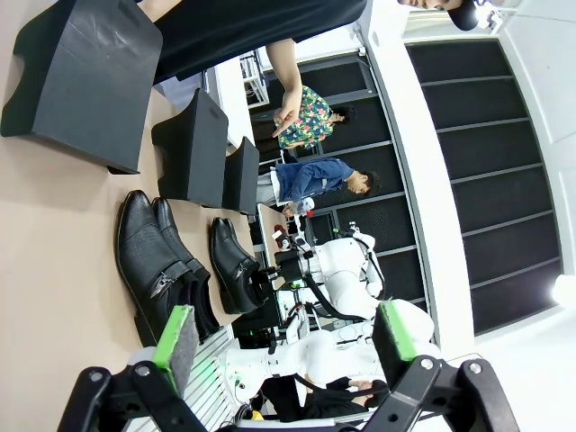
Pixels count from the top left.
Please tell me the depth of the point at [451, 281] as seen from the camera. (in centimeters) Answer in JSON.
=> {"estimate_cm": 450.9}
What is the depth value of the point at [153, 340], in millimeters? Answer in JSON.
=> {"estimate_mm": 451}
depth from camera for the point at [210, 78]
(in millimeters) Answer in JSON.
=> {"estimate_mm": 1343}
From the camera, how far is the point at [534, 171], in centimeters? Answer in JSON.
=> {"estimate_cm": 449.8}
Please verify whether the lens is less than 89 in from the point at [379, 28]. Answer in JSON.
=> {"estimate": false}
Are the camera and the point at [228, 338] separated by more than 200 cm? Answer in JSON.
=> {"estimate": false}
